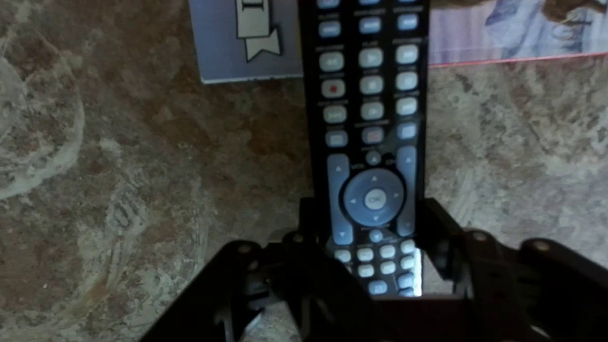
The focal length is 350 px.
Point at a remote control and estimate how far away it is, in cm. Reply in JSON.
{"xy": [364, 34], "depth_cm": 12.5}
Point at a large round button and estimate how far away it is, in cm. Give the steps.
Location: (374, 194)
Edge pixels: (352, 218), (396, 175)
Size in the image = sqrt((396 - 352)**2 + (218 - 175)**2) = 62 px
Physical size ~ 2.6 cm
Depth = focal length * physical size / size in the image = 350 * 2.6 / 62 = 14.7 cm
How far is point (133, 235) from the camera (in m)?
0.184
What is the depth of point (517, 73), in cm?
16.2
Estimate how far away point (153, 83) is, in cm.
16.1
